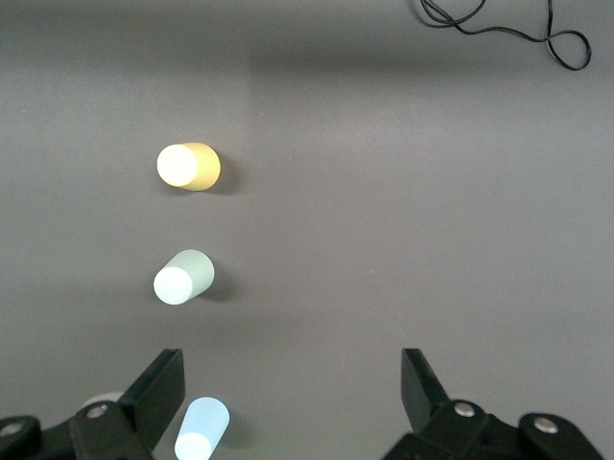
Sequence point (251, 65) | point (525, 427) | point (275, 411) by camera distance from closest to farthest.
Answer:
point (525, 427)
point (251, 65)
point (275, 411)

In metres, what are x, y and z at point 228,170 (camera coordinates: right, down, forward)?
(-0.126, -0.096, 0.582)

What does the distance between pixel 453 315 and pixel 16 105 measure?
0.770m

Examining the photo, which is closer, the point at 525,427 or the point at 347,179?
the point at 525,427

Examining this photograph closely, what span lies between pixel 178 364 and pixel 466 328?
577mm

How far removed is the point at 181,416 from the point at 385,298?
0.412 metres

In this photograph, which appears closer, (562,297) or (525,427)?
(525,427)

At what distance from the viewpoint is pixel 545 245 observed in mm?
597

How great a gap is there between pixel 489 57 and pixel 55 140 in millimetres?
683

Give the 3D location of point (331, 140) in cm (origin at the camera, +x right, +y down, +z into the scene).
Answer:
(3.4, -14.1, 57.5)

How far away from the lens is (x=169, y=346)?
62.5 cm

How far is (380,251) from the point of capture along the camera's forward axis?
60.0 cm

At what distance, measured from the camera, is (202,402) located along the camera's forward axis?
632mm

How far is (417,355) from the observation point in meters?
0.137

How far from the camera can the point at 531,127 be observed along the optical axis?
571 mm

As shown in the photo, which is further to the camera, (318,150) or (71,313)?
(71,313)

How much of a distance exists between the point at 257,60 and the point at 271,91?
0.163ft

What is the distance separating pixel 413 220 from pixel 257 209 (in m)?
0.250

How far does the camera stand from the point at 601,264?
1.972 feet

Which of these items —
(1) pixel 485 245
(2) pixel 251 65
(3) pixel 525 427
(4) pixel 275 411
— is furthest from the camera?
(4) pixel 275 411

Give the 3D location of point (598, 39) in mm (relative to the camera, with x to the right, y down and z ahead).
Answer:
(433, -288, 553)

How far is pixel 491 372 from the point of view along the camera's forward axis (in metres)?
0.629

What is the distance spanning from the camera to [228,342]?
62.4 centimetres
